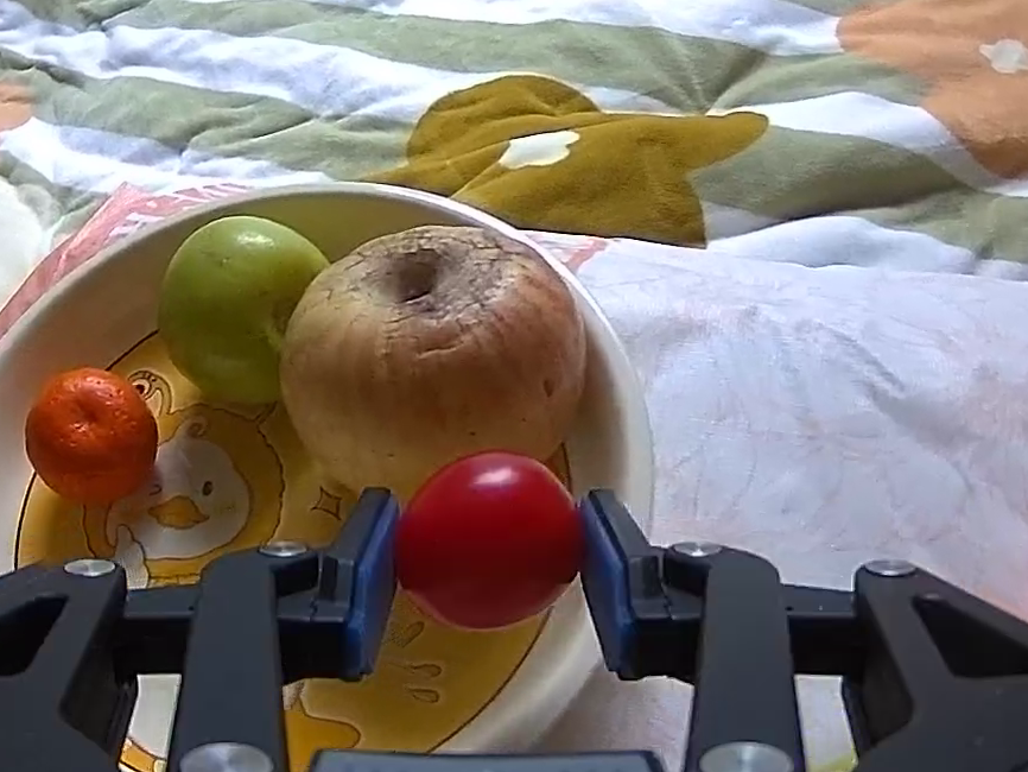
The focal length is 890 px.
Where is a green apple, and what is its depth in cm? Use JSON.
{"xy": [236, 280], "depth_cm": 22.8}
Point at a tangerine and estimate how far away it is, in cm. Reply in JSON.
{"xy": [91, 435], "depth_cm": 22.0}
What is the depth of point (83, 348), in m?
0.260
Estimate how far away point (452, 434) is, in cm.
18.9
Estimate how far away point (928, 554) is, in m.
0.205
